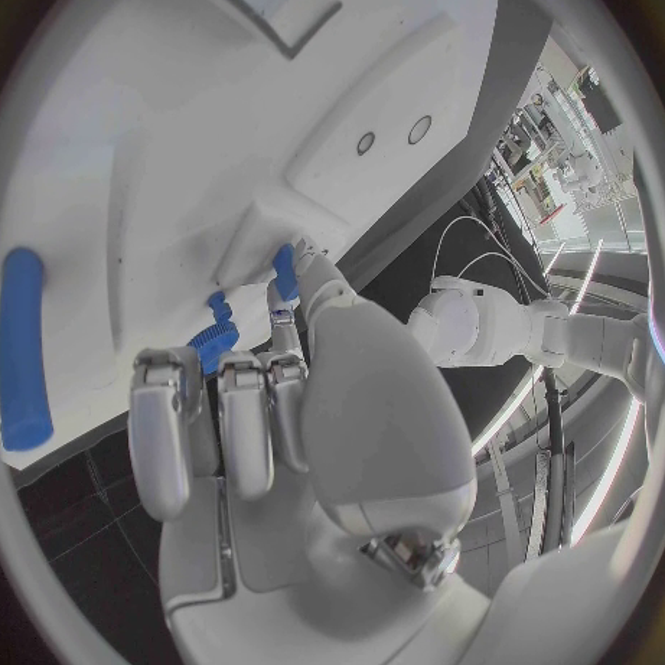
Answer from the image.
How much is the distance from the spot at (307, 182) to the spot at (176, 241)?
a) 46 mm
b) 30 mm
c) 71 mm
c)
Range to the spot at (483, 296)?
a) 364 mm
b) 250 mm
b)
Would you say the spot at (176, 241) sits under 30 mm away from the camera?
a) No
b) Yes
a)
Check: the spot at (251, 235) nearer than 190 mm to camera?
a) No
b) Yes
b)
